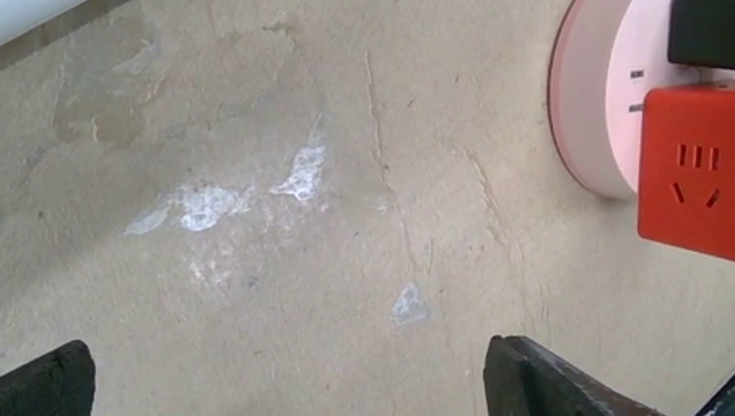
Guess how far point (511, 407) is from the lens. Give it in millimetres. 144
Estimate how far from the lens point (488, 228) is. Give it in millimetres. 281
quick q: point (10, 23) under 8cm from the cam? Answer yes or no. no
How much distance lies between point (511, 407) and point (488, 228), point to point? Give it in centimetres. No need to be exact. 14
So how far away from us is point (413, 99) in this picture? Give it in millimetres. 251
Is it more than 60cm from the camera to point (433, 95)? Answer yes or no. no
